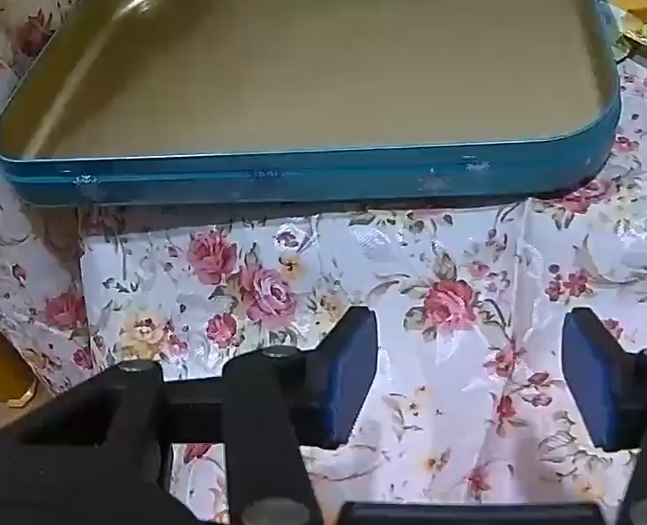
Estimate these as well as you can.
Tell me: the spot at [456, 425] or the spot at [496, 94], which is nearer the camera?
The spot at [456, 425].
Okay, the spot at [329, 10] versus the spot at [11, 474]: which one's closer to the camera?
The spot at [11, 474].
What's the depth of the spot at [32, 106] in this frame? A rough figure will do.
0.34 m.
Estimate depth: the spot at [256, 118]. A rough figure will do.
0.32 m.
